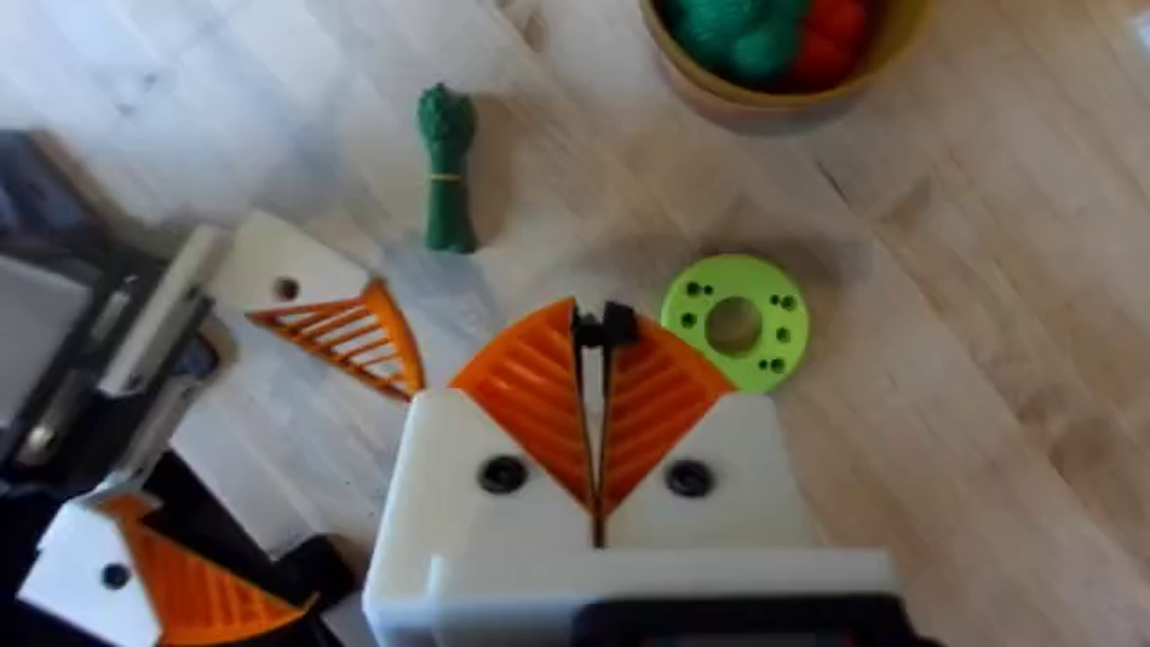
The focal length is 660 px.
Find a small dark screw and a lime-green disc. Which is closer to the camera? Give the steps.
Small dark screw: pixel (689, 477), depth ≈ 13.3 cm
Lime-green disc: pixel (732, 288), depth ≈ 41.0 cm
Depths: 13.3 < 41.0
Closer: small dark screw
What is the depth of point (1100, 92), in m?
0.42
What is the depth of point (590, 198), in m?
0.43
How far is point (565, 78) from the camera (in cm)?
42.7
